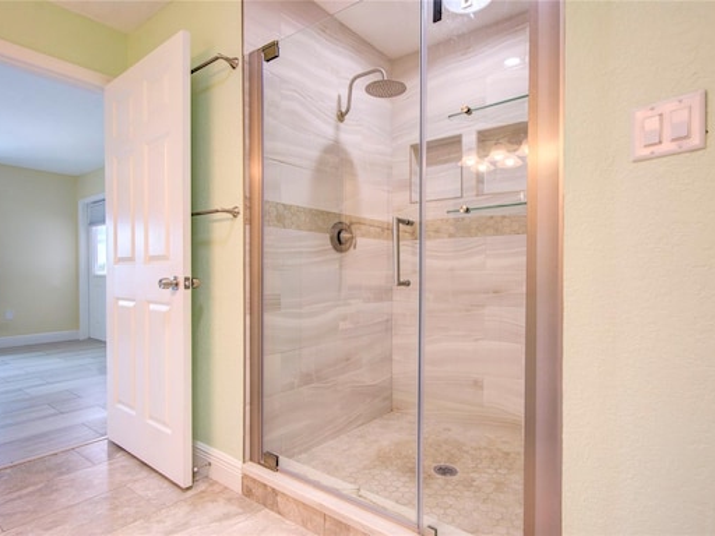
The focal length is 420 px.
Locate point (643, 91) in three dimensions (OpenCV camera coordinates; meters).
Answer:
(0.64, -0.40, 0.95)

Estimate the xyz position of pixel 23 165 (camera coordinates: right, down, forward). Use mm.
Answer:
(-4295, -1319, 5229)

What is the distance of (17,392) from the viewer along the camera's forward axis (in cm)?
325

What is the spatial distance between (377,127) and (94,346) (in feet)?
15.5

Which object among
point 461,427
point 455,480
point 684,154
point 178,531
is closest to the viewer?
point 684,154

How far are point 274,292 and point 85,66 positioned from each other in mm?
1604

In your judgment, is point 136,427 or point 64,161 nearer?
point 136,427

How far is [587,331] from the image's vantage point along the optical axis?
1.02 meters

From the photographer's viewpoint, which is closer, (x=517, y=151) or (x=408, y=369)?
(x=517, y=151)

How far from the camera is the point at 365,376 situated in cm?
255

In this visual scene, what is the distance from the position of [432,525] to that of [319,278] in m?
1.26

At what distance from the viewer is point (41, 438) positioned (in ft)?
7.67

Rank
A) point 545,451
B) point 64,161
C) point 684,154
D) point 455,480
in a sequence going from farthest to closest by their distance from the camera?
point 64,161
point 455,480
point 545,451
point 684,154

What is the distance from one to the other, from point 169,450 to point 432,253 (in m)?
1.74

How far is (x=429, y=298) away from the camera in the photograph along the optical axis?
2.54 m

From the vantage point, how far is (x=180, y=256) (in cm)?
178

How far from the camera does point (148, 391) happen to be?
197 cm

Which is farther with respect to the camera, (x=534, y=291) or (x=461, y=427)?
(x=461, y=427)

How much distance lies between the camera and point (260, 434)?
1.82 m

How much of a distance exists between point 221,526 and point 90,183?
5.55 metres

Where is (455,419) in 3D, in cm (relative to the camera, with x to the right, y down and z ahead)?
(58, 89, 245)

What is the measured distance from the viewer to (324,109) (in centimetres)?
227

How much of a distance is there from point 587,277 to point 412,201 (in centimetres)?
156
